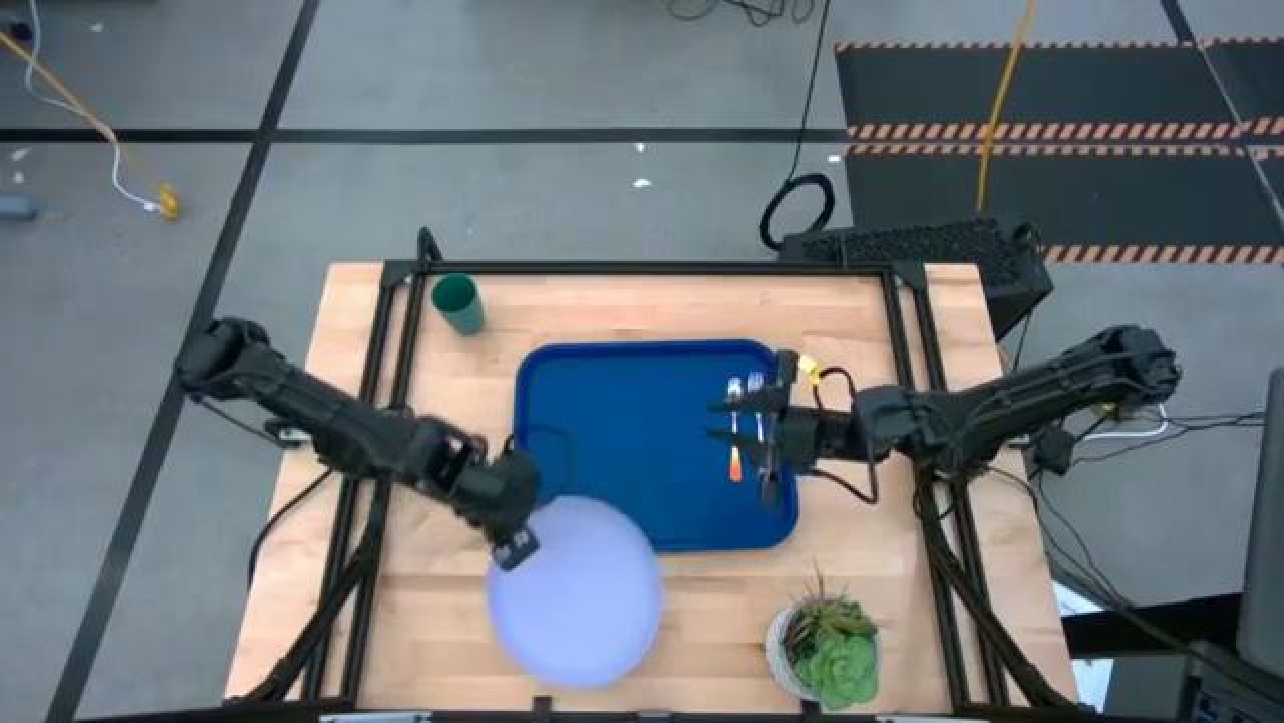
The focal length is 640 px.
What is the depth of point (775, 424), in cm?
73.5
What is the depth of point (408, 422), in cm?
68.2
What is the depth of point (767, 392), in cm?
70.8
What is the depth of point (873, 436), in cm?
66.2
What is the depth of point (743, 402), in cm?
72.4
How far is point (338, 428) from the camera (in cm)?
66.3
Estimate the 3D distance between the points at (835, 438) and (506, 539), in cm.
41.0
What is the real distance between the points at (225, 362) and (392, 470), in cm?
22.4
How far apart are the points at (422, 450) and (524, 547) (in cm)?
18.5
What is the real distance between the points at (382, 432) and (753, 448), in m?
0.40
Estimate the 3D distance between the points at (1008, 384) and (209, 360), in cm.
86.4
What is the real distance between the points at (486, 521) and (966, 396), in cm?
58.7
